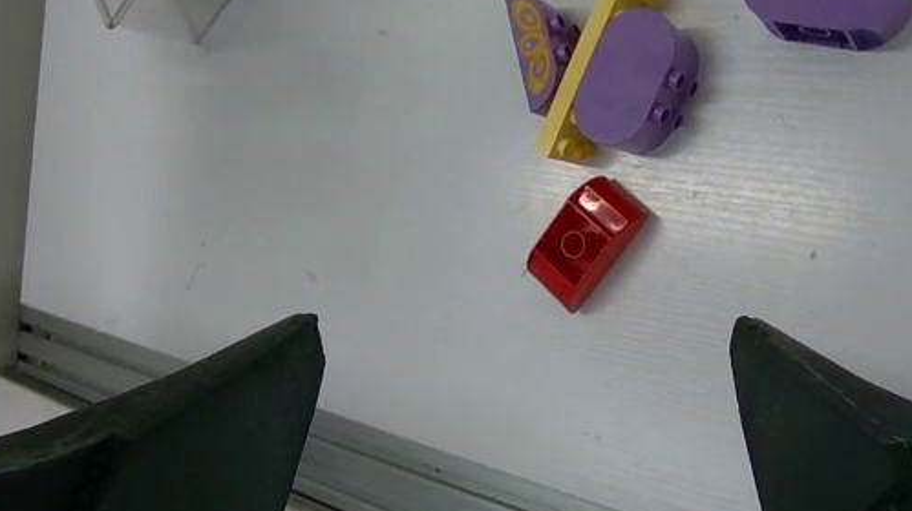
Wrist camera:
- Is a small leftward camera yaw a good way to centre the purple block seen at (x=638, y=83)?
[a] no
[b] yes
- a
- Someone sees this photo directly on a screen. Which half, left or right, should they look at to find the purple block seen at (x=638, y=83)?
[a] right
[b] left
- a
